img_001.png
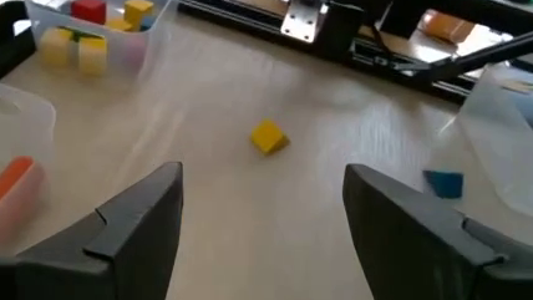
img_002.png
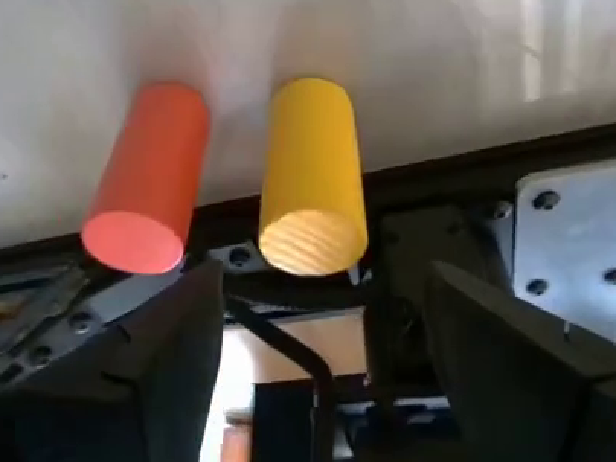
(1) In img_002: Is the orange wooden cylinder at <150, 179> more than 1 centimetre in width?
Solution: yes
